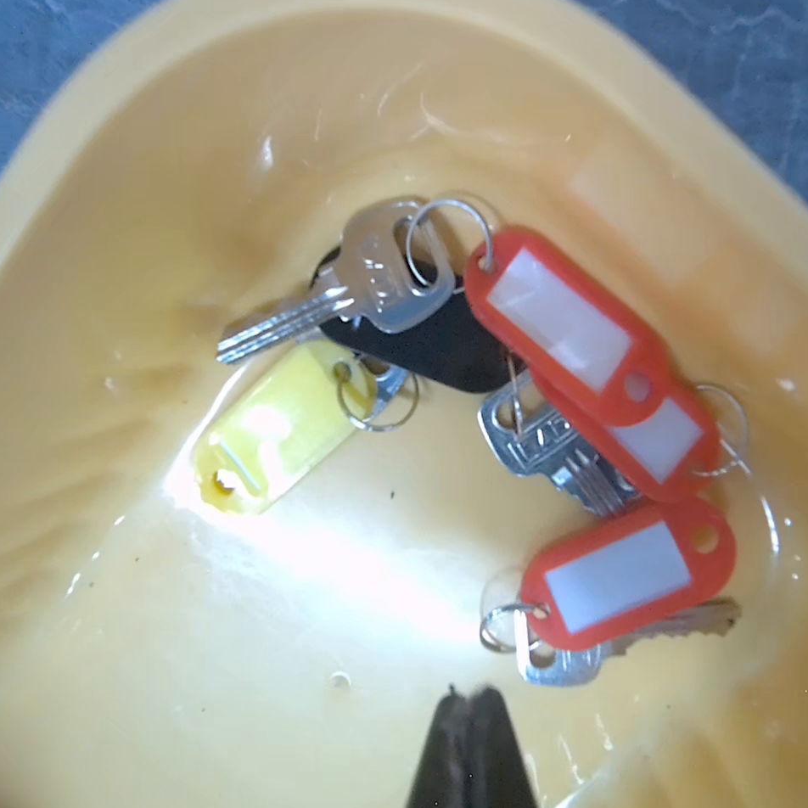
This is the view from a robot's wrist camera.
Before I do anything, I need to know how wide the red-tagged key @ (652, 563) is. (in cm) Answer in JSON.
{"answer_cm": 2.4}

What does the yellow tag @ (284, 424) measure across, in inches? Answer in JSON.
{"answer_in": 0.9}

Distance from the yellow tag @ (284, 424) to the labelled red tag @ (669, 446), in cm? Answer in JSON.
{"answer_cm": 8.5}

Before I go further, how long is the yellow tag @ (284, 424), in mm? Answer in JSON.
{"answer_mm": 49}

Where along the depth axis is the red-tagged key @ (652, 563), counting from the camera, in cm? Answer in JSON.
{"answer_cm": 12.5}

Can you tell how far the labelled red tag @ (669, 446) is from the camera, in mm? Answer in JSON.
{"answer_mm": 121}

